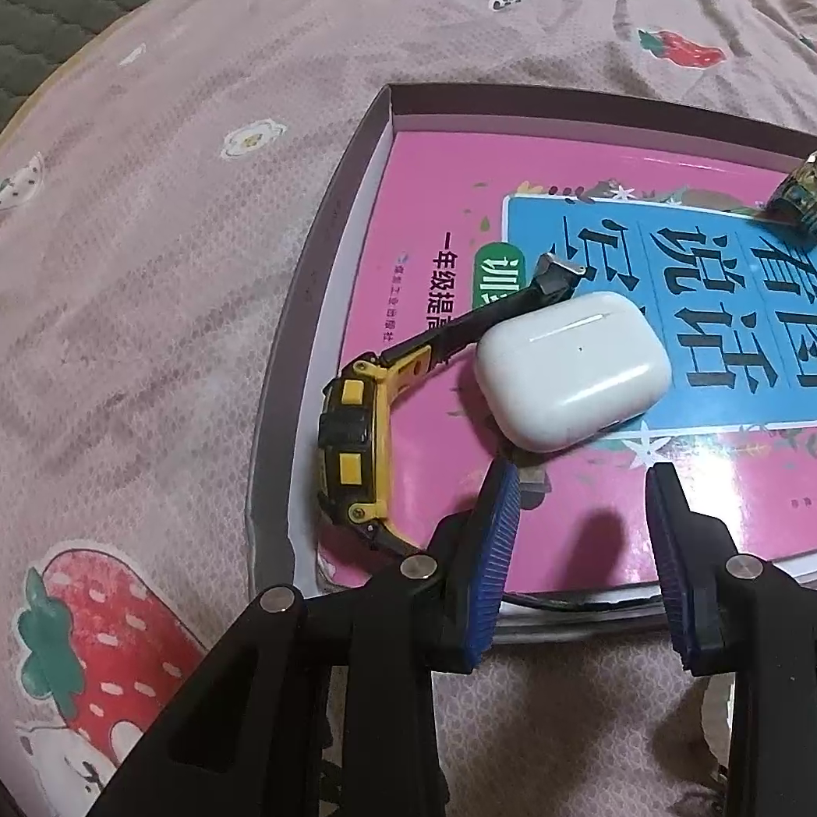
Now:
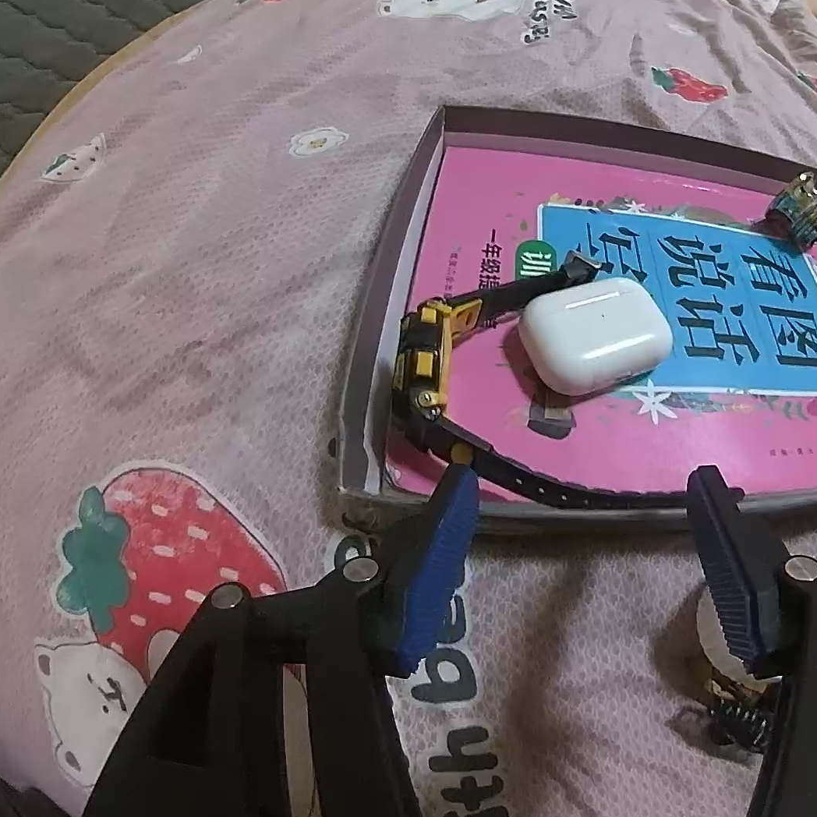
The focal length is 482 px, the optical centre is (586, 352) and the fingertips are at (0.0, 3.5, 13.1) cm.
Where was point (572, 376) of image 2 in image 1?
[542, 432]
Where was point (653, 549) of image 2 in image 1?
[649, 640]
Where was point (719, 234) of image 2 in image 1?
[724, 223]
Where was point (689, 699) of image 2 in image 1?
[693, 784]
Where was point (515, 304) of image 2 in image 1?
[472, 338]
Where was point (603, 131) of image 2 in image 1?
[583, 103]
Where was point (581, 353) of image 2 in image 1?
[552, 400]
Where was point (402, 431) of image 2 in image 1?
[336, 527]
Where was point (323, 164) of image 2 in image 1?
[255, 165]
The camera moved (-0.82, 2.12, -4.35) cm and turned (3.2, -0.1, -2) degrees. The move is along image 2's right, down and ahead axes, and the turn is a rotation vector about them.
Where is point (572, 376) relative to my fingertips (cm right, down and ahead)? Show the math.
Same point in image 1: (542, 432)
Lens distortion: small
Without the rotation = (542, 432) rotated by (-3.2, 0.1, 2) degrees = (539, 458)
Parallax in y = 458 − 376 = 82 px
Pixels from centre = 458 − 352 = 106 px
Depth = (focal length × move down − pixels from centre × move ahead) ÷ parallax = (482 × 2.12 − 106 × (-4.35)) ÷ 82 = (1021.84 − (-461.1)) ÷ 82 = 1482.94 ÷ 82 = 18.1 cm
Right of the camera = (x − centre x) × depth ÷ focal length = (572 − 586) × 18.1 ÷ 482 = -0.5 cm
Down from the camera = (y − centre y) × depth ÷ focal length = (376 − 352) × 18.1 ÷ 482 = 0.9 cm
Offset = (right, down, depth) − fingertips = (-0.5, 0.9, 18.1) − (0.0, 3.5, 13.1) = (-0.5, -2.6, 5.0) cm
Between the fingers? no
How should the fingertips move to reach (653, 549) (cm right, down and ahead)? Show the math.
Same point in image 1: (649, 640)
Lens distortion: too large to triangulate
Depth by eye ≈ 16.4 cm
Right of the camera ≈ 2.4 cm
Down from the camera ≈ 7.2 cm
Offset = (right, down, depth) − fingertips = (2.4, 7.2, 16.4) − (0.0, 3.5, 13.1) = (2.4, 3.7, 3.3) cm
Between the fingers? no
